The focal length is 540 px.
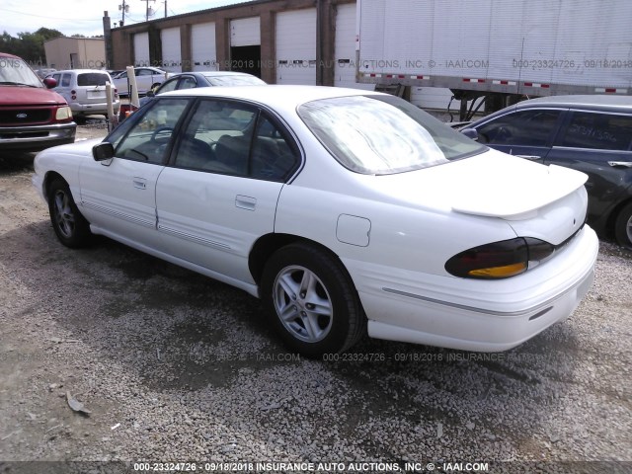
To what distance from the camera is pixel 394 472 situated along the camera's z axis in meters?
2.37

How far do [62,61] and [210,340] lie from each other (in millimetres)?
60185

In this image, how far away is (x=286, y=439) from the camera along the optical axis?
2570mm

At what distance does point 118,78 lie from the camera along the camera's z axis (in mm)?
23156

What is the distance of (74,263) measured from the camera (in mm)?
4840

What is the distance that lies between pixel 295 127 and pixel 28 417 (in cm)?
211

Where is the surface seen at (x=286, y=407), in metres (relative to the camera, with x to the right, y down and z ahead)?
(-0.15, 0.89, 2.81)

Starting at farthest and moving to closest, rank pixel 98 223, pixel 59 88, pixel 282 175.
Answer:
pixel 59 88 > pixel 98 223 > pixel 282 175

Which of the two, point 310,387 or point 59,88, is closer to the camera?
point 310,387

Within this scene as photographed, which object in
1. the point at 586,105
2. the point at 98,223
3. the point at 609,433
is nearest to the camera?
the point at 609,433

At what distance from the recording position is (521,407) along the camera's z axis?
282cm

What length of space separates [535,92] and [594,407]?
913 centimetres

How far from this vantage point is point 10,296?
4.13m

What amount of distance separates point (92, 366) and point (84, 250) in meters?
2.29

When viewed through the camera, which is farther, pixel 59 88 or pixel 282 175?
pixel 59 88

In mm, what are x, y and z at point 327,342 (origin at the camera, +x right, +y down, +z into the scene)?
(65, 599, 3070)

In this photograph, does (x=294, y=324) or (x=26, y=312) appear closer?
(x=294, y=324)

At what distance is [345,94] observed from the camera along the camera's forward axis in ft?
12.2

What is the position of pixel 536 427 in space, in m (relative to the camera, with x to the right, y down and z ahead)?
(1.09, 0.94, 2.67)

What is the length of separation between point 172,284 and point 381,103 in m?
2.18

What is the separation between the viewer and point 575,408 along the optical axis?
281 centimetres

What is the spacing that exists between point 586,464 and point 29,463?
2.50 m

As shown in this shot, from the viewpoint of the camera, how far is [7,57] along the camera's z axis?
941 cm
